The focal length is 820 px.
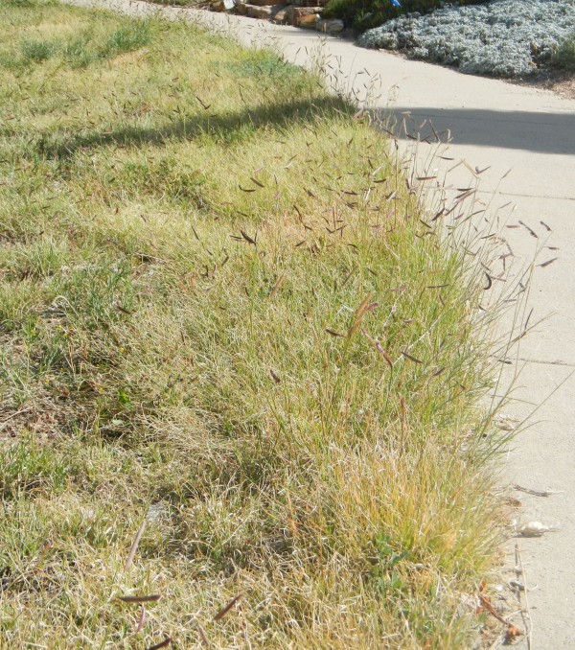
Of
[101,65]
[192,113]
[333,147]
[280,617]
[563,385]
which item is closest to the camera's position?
[280,617]

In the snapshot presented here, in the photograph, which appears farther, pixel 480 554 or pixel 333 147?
pixel 333 147

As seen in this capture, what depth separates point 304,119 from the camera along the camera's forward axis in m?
6.74

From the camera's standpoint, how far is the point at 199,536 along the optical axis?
2594 millimetres

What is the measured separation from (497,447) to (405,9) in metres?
12.6

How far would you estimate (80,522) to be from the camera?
8.62 ft

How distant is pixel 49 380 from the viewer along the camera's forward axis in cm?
349

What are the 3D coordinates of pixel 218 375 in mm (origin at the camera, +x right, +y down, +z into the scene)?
(-280, 203, 3301)

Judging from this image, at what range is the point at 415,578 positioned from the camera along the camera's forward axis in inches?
89.3

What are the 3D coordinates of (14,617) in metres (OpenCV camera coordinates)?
(-0.73, 0.79, 2.21)

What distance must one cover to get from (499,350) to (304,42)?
10.8 meters

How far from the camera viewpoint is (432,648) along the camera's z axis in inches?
80.6

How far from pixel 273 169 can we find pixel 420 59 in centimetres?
742

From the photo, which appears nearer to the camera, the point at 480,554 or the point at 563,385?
the point at 480,554

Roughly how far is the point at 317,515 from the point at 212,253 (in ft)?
7.00

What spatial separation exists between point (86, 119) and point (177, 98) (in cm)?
101

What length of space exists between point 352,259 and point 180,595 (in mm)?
2238

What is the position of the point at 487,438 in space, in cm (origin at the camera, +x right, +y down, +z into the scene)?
(73, 41, 299)

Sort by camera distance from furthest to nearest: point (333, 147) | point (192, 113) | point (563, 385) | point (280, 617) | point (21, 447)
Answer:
point (192, 113)
point (333, 147)
point (563, 385)
point (21, 447)
point (280, 617)

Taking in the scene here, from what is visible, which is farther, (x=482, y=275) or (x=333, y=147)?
(x=333, y=147)

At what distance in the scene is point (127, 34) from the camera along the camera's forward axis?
36.3 feet

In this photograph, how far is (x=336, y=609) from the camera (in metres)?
2.11

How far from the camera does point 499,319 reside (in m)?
4.15
